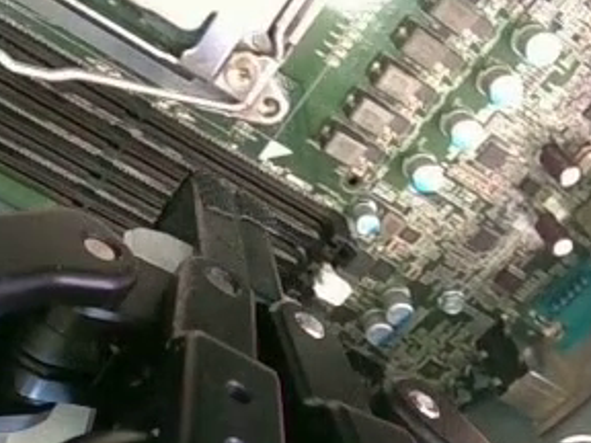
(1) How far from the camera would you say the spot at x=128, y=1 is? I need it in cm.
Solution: 19.3 cm or so.
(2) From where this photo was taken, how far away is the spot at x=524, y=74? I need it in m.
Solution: Maybe 0.220 m.
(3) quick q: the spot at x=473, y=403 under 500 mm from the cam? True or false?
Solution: true
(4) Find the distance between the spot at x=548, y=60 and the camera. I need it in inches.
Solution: Roughly 8.3 in from the viewpoint.
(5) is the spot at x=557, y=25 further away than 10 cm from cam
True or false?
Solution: true
